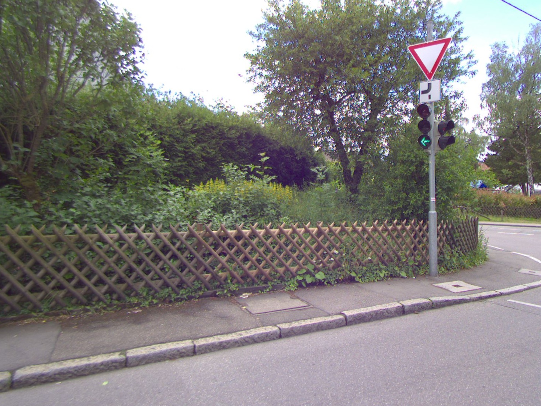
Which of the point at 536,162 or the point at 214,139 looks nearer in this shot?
the point at 214,139

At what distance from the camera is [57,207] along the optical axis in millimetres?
5814

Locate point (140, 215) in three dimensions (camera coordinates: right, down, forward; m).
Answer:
(-2.01, 0.19, 5.88)

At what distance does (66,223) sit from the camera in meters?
5.35

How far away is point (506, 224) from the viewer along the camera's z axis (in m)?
20.0

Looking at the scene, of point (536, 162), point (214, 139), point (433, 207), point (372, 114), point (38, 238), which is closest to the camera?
point (38, 238)

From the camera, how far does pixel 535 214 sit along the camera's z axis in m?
27.9

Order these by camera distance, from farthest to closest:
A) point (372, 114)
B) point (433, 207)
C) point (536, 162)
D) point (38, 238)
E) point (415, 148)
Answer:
1. point (536, 162)
2. point (372, 114)
3. point (415, 148)
4. point (433, 207)
5. point (38, 238)

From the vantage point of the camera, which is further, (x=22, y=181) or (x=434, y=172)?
(x=434, y=172)

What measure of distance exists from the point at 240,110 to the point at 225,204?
3917 mm

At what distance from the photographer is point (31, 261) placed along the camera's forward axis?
4.96 m

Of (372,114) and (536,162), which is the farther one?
(536,162)

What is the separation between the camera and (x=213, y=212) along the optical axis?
6.54 meters

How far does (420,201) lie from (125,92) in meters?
6.32

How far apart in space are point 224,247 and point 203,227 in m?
0.43

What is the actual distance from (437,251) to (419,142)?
2397 mm

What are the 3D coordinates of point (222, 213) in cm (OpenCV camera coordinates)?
(-85, 18, 666)

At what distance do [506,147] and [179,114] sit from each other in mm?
40076

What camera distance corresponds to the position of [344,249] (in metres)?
6.77

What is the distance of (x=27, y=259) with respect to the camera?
4470 millimetres

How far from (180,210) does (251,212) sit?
1.26 m

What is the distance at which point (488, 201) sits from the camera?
2824 centimetres

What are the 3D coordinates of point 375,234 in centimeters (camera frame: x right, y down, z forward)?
(217, 62, 735)
